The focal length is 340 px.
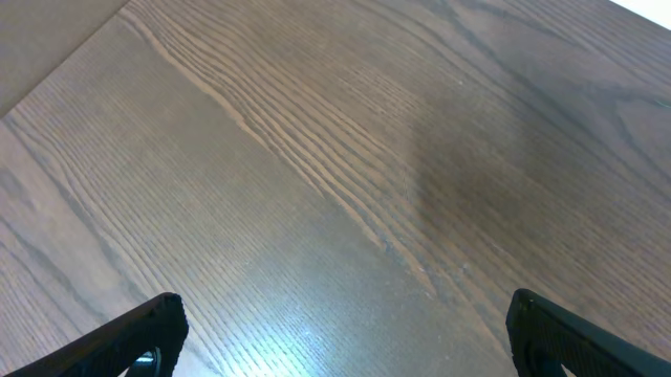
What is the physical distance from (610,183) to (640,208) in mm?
31

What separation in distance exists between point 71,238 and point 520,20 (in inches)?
20.83

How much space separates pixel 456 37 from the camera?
36.3 centimetres

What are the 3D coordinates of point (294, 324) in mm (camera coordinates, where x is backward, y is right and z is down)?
(-308, -39, 122)

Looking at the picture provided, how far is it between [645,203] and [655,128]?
2.96 inches

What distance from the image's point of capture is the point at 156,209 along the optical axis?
352 millimetres

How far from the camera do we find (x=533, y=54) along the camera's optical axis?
34.8 centimetres

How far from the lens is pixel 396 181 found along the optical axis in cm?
33.1

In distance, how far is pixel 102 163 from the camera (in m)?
0.374

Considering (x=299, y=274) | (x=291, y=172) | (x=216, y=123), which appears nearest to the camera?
(x=299, y=274)

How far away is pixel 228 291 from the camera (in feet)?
1.057

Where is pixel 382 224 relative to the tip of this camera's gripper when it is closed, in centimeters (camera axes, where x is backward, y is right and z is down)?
(-22.7, 4.3, -0.1)

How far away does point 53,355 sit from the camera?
0.214 feet

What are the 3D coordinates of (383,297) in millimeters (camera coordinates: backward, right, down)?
(-305, 41, 97)

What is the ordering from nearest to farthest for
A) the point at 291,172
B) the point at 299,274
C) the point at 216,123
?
the point at 299,274
the point at 291,172
the point at 216,123

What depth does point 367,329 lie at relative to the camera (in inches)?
11.80

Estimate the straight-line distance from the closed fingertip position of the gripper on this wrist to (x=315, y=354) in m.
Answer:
0.234

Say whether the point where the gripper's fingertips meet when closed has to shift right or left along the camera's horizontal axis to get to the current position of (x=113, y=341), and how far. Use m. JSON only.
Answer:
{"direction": "left", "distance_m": 0.048}

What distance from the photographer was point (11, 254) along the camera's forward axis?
35.8 cm

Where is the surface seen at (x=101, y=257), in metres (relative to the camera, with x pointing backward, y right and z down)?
(-0.346, -0.242, 0.069)

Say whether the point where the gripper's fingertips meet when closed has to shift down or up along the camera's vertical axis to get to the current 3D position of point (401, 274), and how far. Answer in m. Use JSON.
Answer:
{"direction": "down", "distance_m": 0.044}

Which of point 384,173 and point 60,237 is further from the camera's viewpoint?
point 60,237

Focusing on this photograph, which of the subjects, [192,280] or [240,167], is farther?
[240,167]

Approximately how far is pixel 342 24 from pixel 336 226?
0.230 m

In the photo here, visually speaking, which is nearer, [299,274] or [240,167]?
[299,274]

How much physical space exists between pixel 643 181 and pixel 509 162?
0.116m

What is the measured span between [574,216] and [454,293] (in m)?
0.129
